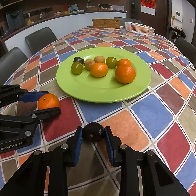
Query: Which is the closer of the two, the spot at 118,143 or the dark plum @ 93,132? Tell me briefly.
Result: The spot at 118,143, I think.
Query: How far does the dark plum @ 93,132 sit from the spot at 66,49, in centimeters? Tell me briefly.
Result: Looks like 36.9 centimetres.
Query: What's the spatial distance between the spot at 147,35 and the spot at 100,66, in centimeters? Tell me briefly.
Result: Straight line: 67.1 centimetres.
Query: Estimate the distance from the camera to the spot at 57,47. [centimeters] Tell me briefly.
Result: Roughly 39.3 centimetres from the viewpoint.
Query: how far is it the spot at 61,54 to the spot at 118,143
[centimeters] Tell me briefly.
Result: Looks like 35.9 centimetres.
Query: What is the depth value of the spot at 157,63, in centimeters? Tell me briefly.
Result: 24.5 centimetres.
